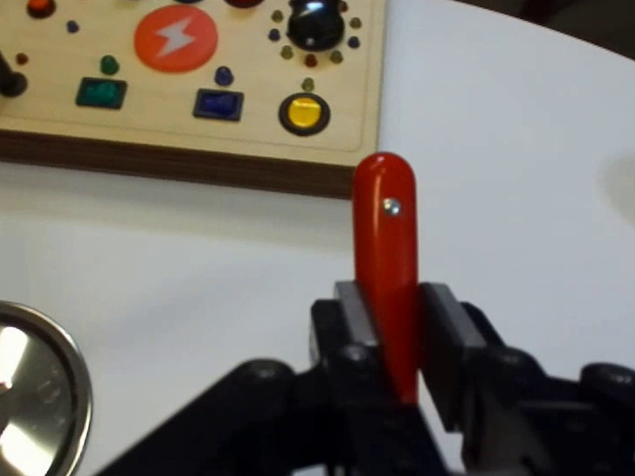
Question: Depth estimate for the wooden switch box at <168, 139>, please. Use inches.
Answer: The wooden switch box at <168, 139> sits about 11.2 in away.

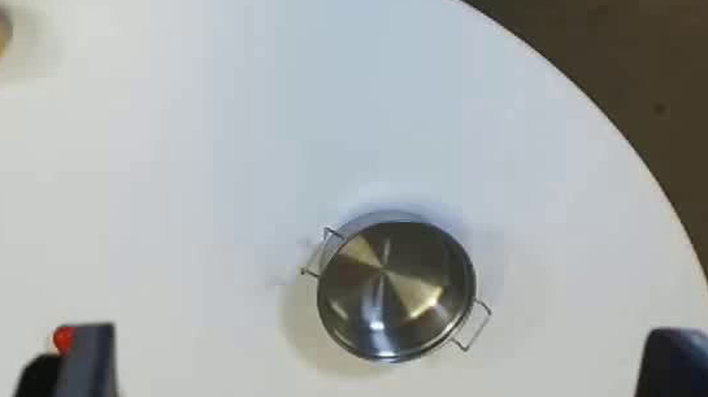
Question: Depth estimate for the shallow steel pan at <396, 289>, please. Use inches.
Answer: The shallow steel pan at <396, 289> sits about 24.6 in away.

